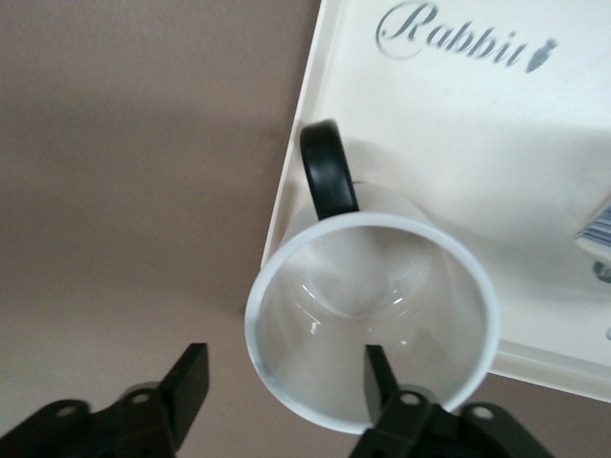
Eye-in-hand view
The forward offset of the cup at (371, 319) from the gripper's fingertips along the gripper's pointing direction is 6 centimeters.
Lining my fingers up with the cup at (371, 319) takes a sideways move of 5 centimeters to the right.
